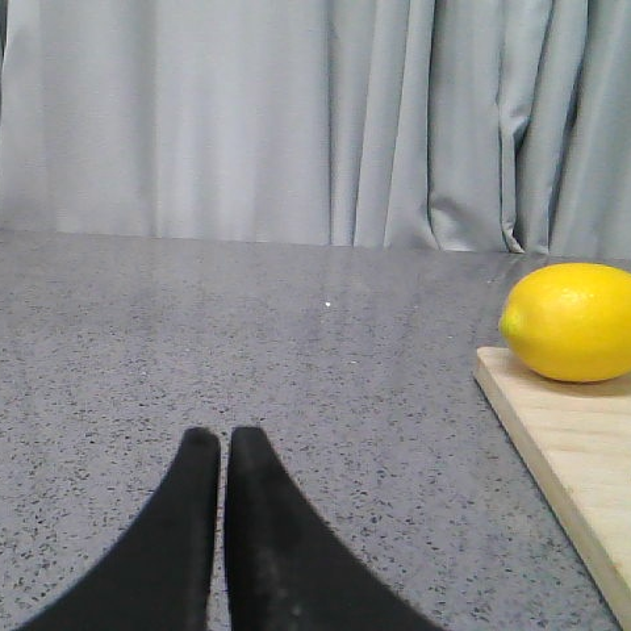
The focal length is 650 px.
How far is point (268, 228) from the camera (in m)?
0.723
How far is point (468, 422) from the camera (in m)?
0.352
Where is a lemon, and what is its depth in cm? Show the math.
Position in the image: (573, 316)
Edge pixels: (572, 263), (572, 380)
Size in pixels = 380 - 263 = 117 px
Actual size ≈ 6.4 cm
Depth = focal length × actual size / size in pixels = 650 × 6.4 / 117 = 35.6 cm
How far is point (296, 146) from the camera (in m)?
0.689
